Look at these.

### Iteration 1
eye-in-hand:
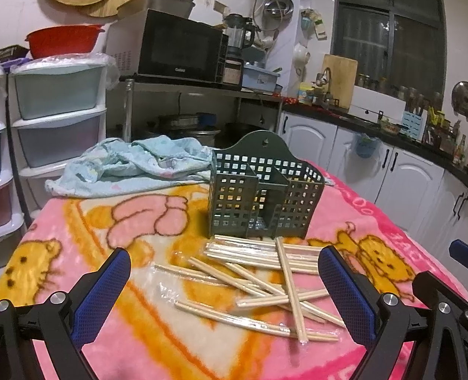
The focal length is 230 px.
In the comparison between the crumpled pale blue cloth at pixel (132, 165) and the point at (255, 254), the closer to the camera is the point at (255, 254).
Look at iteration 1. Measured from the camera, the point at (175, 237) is 0.337 m away.

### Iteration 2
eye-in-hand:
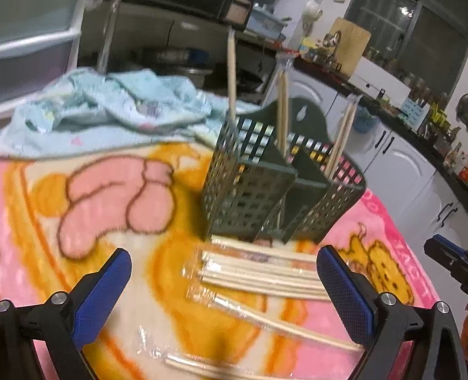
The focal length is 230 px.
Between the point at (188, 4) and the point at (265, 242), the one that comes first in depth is the point at (265, 242).
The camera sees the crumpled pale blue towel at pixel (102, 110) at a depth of 0.304 m.
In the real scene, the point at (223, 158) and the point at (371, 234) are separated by 0.341 m, point to point.
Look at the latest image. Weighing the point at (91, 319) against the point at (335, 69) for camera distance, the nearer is the point at (91, 319).

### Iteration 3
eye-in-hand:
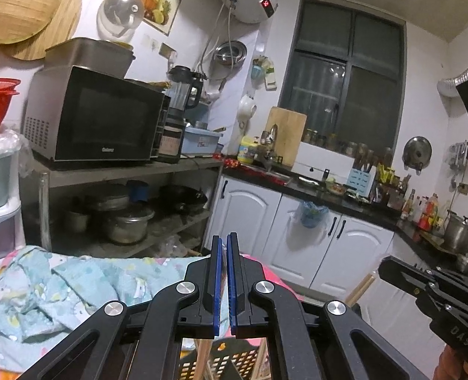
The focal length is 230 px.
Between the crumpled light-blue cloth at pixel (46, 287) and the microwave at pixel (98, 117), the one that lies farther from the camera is the microwave.

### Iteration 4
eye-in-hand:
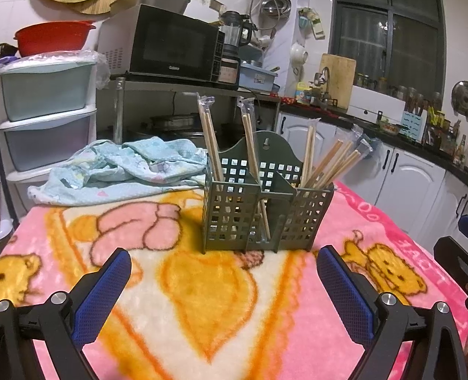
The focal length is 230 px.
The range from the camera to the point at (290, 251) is 0.339 m.
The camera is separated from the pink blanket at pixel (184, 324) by 0.199 m.
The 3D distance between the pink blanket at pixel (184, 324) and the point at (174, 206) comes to 0.237 m.
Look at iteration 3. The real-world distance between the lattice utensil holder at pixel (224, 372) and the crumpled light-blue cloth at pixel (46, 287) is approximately 0.383 m.
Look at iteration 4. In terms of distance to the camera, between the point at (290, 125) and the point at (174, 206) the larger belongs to the point at (290, 125).
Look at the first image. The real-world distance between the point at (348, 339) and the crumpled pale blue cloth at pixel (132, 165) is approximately 0.509 m.
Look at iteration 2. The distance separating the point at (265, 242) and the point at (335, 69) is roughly 1.843 m.
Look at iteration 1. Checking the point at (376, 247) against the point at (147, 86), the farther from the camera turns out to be the point at (147, 86).
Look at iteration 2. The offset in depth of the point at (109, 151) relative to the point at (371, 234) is -0.089 m.
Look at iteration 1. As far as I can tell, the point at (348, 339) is 0.204 m from the camera.
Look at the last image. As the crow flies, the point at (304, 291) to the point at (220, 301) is 0.110 m.
